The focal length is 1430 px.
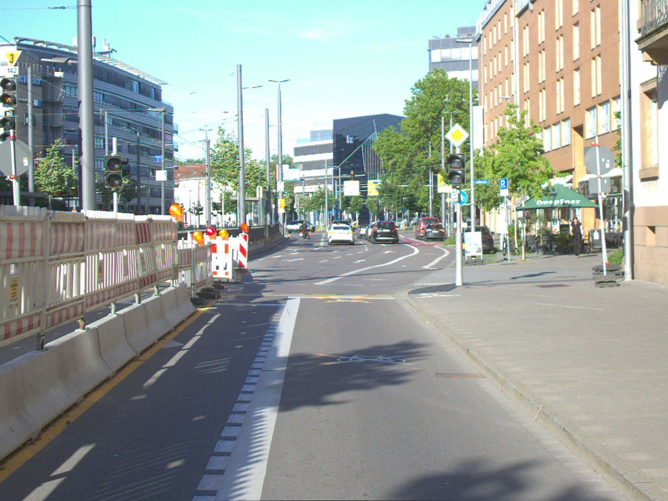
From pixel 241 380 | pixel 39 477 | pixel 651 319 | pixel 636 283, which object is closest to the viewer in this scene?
pixel 39 477

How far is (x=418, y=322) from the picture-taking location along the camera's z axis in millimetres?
21937

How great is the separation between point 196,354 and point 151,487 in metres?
7.94

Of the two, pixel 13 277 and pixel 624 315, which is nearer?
pixel 13 277

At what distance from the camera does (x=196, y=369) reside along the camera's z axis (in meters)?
14.7

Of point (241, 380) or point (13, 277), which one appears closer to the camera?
point (13, 277)

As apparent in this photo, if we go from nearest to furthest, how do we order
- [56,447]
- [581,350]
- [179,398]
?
1. [56,447]
2. [179,398]
3. [581,350]

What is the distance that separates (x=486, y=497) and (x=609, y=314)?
13.2 meters

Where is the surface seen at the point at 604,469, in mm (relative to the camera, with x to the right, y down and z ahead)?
(1731, 1393, 9187)

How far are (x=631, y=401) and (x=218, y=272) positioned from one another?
1928 centimetres

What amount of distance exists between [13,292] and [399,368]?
20.4 ft

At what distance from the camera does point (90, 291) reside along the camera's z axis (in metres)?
13.2

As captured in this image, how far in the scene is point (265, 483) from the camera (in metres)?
8.39

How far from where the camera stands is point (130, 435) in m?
10.2

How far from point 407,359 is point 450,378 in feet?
6.59

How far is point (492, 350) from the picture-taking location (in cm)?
1640

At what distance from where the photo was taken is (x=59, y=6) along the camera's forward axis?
28281 mm

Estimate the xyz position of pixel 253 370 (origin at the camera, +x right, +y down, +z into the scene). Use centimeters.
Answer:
(-83, 123, 1476)

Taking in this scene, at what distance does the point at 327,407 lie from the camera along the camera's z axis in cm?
1196

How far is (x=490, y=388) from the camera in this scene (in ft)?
44.5

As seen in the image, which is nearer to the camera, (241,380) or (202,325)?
(241,380)

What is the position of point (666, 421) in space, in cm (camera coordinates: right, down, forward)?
(242, 123, 1044)

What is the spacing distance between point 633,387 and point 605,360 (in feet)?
7.27
